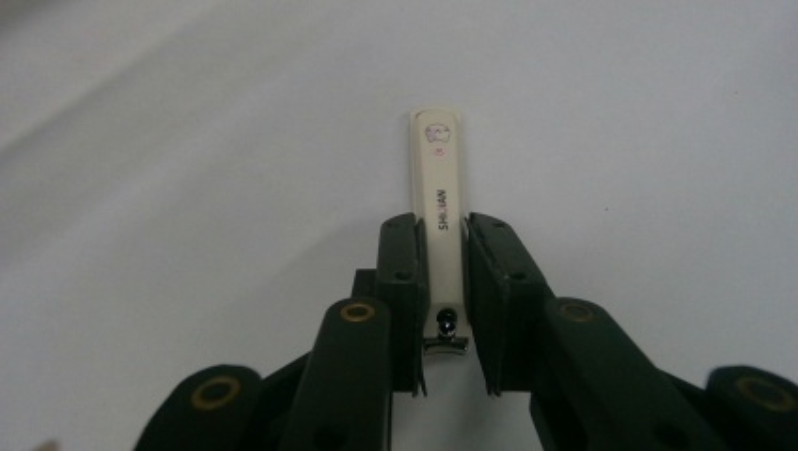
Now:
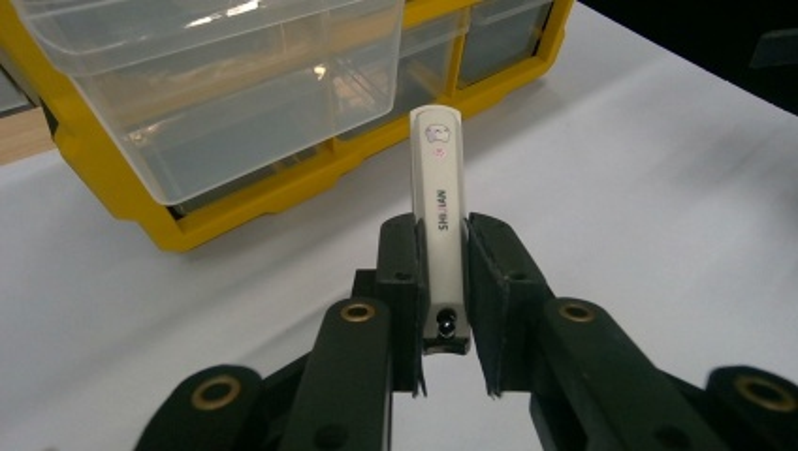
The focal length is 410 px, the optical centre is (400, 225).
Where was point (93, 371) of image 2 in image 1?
out of view
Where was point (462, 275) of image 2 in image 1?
moved
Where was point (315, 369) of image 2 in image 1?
on the gripper
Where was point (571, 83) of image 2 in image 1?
out of view
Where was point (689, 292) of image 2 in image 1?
[735, 79]
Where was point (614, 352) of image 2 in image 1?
on the gripper
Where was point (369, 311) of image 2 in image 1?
on the gripper
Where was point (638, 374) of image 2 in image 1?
on the gripper
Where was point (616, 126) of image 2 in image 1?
out of view
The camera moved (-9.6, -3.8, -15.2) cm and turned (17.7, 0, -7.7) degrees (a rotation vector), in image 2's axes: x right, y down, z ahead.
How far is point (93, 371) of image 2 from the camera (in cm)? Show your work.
Match in image 1: out of view, so can't triangulate
Depth: about 23.6 cm
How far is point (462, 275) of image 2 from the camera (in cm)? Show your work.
Match in image 1: it moved, so can't triangulate
Depth: about 9.1 cm
